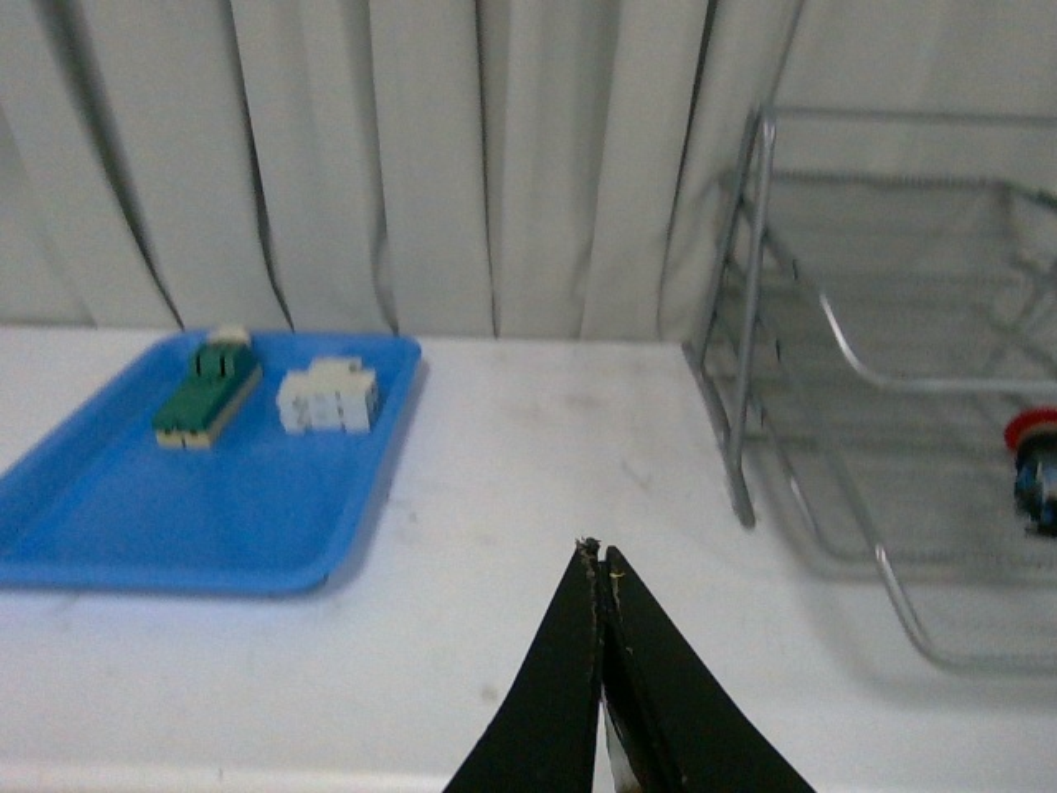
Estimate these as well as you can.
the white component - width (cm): 8.4
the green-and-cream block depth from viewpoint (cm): 58.0
